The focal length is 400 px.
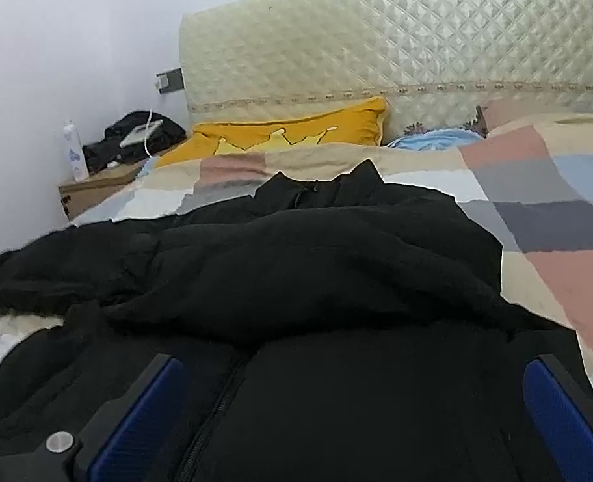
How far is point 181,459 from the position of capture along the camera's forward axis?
0.231m

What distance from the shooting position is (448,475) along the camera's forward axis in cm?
19.2

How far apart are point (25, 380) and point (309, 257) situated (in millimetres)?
320

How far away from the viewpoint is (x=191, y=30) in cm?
121.9

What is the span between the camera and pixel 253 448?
230mm

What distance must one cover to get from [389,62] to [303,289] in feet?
3.054

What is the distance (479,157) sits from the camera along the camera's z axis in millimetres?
778

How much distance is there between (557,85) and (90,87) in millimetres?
1692

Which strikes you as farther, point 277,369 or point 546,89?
point 546,89

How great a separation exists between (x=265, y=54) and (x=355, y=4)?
321 mm

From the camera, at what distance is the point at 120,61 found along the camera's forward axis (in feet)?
4.880

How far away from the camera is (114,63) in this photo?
1499 mm

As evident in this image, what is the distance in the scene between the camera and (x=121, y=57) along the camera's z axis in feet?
4.838

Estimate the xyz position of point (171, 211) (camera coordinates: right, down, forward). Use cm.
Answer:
(-27.3, -6.3, 84.4)

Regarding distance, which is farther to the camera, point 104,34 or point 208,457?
point 104,34

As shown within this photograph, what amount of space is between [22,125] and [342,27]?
1143mm

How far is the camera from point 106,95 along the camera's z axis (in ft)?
4.994

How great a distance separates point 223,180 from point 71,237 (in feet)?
1.297

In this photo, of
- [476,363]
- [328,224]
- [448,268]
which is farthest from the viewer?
[328,224]

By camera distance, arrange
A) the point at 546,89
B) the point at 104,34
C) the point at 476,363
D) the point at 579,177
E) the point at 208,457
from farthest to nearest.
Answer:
1. the point at 104,34
2. the point at 546,89
3. the point at 579,177
4. the point at 476,363
5. the point at 208,457

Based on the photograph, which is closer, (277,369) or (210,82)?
(277,369)

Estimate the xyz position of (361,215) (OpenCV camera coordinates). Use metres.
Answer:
(0.064, -0.025, 0.389)

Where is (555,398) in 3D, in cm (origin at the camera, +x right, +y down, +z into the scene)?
(6.5, 4.1, 8.1)
